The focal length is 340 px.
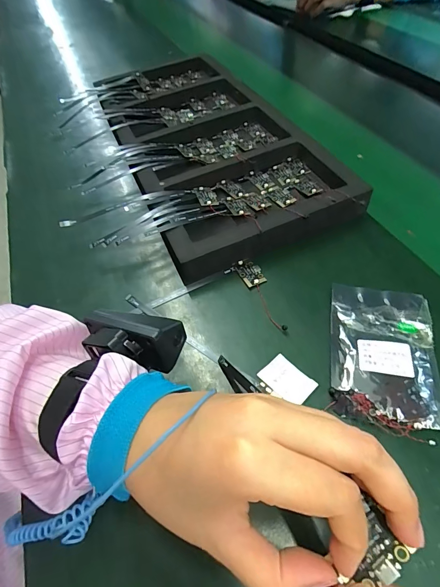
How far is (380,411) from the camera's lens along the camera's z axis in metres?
0.246

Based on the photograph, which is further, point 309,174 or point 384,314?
point 309,174

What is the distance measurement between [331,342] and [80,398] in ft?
0.666

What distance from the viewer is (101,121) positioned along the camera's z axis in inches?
20.36

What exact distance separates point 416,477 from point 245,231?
0.240 meters

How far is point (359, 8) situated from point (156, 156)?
1011 millimetres

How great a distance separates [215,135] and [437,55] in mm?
1291

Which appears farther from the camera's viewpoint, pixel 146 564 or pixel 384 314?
pixel 384 314

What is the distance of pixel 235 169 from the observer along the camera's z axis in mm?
419

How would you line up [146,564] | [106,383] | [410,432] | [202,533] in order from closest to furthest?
[202,533] < [106,383] < [146,564] < [410,432]

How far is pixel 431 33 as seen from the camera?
1166mm

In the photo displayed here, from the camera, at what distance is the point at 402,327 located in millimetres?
290

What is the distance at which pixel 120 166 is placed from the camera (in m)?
0.436

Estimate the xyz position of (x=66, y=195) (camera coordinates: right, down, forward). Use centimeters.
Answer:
(-20.3, -13.0, 44.4)

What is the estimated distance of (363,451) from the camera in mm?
132

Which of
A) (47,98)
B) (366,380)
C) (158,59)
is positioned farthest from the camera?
(158,59)

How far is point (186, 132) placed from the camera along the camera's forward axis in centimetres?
48.3

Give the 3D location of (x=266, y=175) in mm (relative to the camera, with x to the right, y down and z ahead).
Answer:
(59, -150, 426)

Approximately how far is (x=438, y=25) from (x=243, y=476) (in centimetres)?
159.8

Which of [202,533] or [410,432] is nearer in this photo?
[202,533]

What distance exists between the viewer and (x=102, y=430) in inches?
6.49

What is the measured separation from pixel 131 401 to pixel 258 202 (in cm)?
28.4

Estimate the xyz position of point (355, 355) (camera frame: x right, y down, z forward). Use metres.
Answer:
(0.111, 0.051, 0.275)
